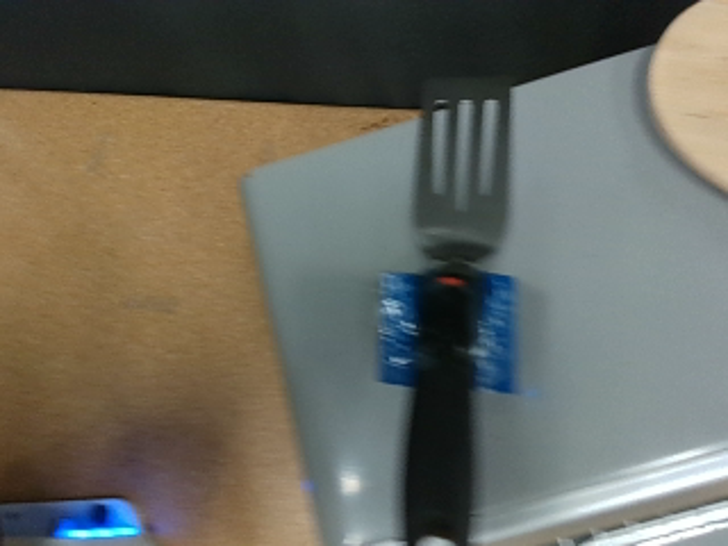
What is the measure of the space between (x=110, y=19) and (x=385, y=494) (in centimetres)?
47.3

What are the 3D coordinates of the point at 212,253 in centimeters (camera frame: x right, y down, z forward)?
(-14.2, -1.6, 60.7)

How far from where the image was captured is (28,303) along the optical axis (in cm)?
62.3

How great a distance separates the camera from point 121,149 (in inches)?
25.84

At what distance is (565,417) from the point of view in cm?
27.7

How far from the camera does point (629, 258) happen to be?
29.1cm

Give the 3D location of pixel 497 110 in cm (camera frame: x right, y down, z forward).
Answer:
(5.6, -7.4, 32.1)

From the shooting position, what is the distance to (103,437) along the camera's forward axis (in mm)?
573

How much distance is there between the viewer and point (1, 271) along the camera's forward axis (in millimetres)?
637

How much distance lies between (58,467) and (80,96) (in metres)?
0.350

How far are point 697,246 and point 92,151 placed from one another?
1.827 feet

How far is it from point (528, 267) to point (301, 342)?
10.4 cm

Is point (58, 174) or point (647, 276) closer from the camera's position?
point (647, 276)

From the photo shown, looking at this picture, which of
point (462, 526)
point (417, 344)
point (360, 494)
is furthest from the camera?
point (360, 494)

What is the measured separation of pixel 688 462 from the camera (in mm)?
265

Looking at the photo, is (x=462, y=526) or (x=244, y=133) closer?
(x=462, y=526)

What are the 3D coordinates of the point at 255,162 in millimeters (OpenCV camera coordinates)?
(-108, -98, 628)

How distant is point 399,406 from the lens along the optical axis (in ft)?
0.951

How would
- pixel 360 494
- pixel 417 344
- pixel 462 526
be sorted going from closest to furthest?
pixel 462 526 → pixel 417 344 → pixel 360 494

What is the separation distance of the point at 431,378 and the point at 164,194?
1.519 ft

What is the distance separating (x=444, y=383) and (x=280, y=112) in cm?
46.0

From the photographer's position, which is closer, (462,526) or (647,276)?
(462,526)

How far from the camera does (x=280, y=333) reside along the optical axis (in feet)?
1.022
